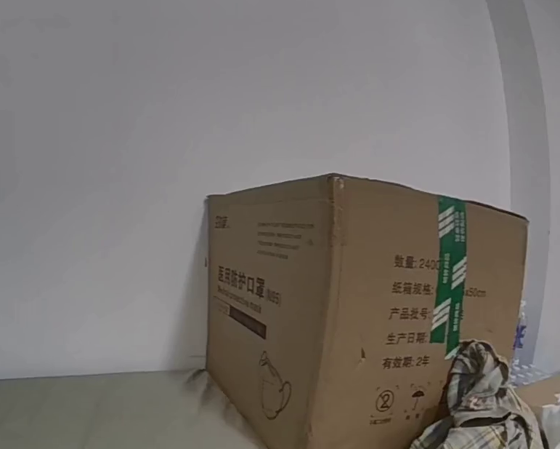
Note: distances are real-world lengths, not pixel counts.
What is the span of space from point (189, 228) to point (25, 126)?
1.718 ft

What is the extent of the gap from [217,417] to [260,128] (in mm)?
804

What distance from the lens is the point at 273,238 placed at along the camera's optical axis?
788 mm

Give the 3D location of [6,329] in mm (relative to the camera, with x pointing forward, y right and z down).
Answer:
(888, -711, 252)

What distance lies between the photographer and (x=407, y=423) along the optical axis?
0.701 metres

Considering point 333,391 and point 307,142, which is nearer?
point 333,391

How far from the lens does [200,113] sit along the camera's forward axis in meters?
1.145

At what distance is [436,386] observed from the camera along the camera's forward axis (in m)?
0.726

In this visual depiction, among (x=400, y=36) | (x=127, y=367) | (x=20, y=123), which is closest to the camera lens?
(x=20, y=123)

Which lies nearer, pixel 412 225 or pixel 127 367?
pixel 412 225

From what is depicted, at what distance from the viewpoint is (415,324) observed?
0.691 meters

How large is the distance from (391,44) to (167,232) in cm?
106.4

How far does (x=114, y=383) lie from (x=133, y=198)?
494 millimetres

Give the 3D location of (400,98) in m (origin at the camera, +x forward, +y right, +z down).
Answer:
(1.465, 0.449, -0.455)

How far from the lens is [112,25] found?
1040 mm

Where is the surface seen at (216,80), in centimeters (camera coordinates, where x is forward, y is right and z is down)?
(116.7, -15.2, -41.6)

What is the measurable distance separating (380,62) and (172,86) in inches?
29.21

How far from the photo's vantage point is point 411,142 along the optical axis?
1.486 m

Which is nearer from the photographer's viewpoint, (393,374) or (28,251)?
(393,374)

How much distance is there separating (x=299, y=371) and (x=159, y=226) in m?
0.604

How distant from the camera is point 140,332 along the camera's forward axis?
106.1 cm

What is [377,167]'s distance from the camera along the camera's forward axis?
4.645ft

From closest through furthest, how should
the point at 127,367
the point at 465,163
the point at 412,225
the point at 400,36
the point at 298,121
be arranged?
the point at 412,225
the point at 127,367
the point at 298,121
the point at 400,36
the point at 465,163
